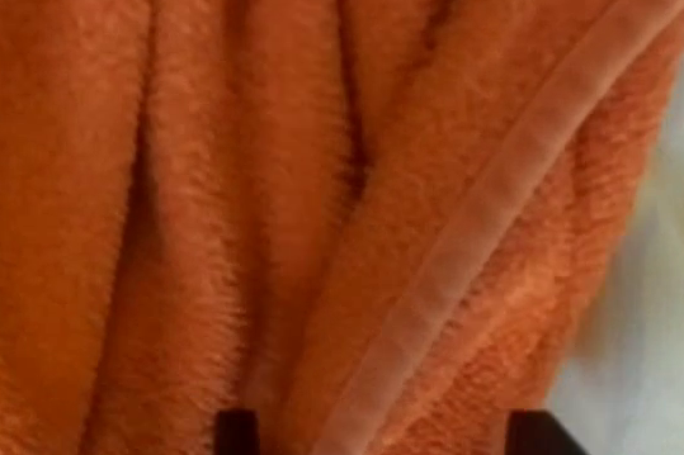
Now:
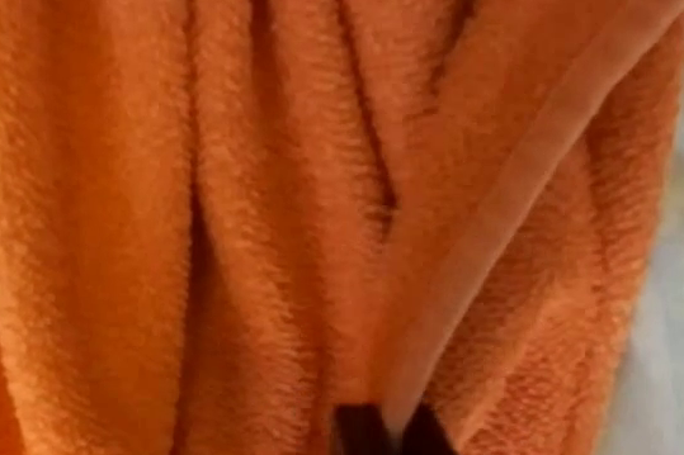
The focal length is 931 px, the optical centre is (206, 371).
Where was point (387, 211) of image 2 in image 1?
[358, 171]
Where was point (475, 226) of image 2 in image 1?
[463, 201]
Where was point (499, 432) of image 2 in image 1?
[438, 421]
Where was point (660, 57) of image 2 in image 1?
[662, 43]
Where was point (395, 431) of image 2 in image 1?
moved
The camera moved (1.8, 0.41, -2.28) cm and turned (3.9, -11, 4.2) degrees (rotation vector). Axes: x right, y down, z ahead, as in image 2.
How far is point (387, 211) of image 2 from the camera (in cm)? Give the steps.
Same point in image 1: (358, 171)
Lens distortion: small
Corrected for the turn = (358, 171) rotated by (-3.9, 11, -4.2) degrees = (533, 211)
Parallax in x = 533 - 387 = 146 px
Pixels from centre = 533 - 206 = 327 px
Depth = (focal length * move right - pixels from centre * move ahead) / parallax = (931 * 1.8 - 327 * (-2.28)) / 146 = (1675.8 - (-745.56)) / 146 = 2421.36 / 146 = 16.6 cm
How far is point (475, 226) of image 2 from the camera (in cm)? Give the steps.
Same point in image 1: (463, 201)
Lens distortion: small
Corrected for the turn = (463, 201) rotated by (-3.9, 11, -4.2) degrees = (652, 229)
Parallax in x = 652 - 475 = 177 px
Pixels from centre = 652 - 206 = 446 px
Depth = (focal length * move right - pixels from centre * move ahead) / parallax = (931 * 1.8 - 446 * (-2.28)) / 177 = (1675.8 - (-1016.88)) / 177 = 2692.68 / 177 = 15.2 cm
